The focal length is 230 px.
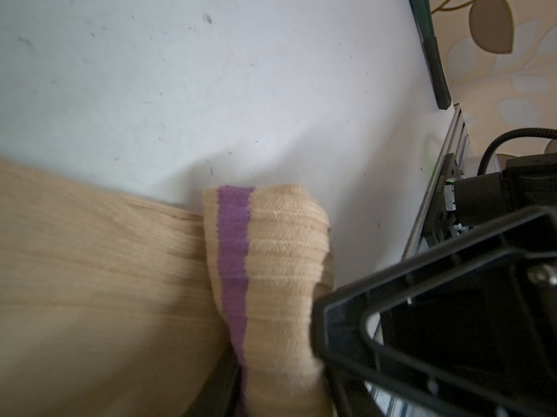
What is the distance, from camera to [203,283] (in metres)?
0.099

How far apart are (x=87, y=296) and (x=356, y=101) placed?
0.691ft

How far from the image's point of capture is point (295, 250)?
0.248 ft

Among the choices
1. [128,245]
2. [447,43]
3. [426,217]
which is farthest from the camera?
[447,43]

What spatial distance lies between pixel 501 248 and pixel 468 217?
0.278 metres

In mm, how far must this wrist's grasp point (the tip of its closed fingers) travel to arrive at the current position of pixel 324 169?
103

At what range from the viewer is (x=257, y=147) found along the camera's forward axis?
0.122 meters

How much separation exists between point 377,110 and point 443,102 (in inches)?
9.55

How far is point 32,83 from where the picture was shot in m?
0.073

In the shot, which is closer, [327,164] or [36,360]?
[36,360]

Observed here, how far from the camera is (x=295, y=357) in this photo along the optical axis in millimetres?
66

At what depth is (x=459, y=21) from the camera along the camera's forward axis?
17.52 inches

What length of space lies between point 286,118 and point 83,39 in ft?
0.300

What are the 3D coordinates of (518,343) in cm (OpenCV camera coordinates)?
(7.4, 3.9, 6.9)

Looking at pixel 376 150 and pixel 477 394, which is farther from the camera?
pixel 376 150

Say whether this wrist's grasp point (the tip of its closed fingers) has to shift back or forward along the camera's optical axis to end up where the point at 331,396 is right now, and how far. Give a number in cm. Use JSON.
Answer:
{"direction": "back", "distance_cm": 2.2}

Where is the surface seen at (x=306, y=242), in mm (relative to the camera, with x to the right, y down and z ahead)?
(10, 11, 78)

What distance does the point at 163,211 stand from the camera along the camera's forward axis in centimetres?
9.0

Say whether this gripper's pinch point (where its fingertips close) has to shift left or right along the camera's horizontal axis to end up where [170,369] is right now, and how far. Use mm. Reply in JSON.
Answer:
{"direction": "left", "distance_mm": 44}

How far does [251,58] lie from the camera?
0.419ft

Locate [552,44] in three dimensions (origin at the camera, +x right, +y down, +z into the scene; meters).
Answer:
(0.484, -0.271, 0.394)

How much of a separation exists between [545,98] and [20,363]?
731 millimetres

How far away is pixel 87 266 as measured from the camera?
75 millimetres

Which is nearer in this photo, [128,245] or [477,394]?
[477,394]

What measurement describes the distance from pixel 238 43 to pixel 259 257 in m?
0.108

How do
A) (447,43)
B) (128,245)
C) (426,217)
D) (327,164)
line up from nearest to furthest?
(128,245)
(327,164)
(426,217)
(447,43)

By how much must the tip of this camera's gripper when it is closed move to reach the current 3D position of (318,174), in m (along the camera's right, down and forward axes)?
(0.024, -0.072, 0.059)
